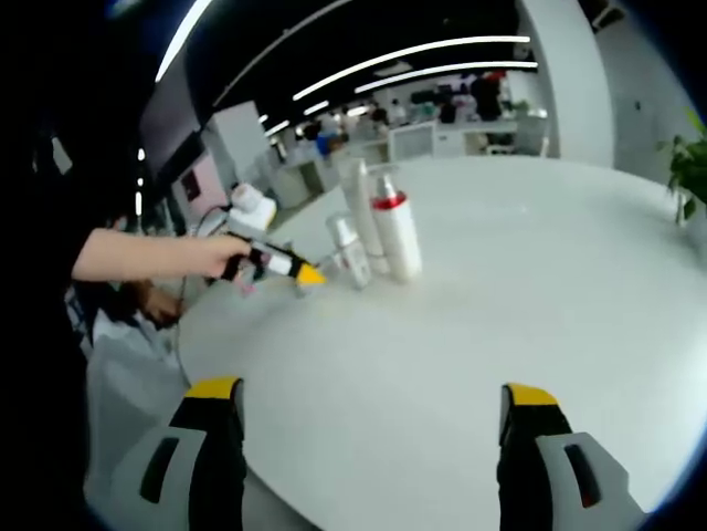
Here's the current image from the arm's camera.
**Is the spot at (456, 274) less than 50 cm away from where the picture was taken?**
yes

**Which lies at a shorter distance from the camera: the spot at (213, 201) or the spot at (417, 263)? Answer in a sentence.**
Of the spot at (213, 201) and the spot at (417, 263), the camera is closer to the spot at (417, 263).

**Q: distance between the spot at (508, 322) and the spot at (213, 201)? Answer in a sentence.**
A string stretched from the spot at (508, 322) to the spot at (213, 201) would measure 94.1 cm.

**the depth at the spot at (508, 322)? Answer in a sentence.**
The spot at (508, 322) has a depth from the camera of 23.6 cm.

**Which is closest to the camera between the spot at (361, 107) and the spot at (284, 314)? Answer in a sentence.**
When the spot at (361, 107) and the spot at (284, 314) are compared by distance to the camera, the closer is the spot at (284, 314).

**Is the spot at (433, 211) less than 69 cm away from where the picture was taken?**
yes

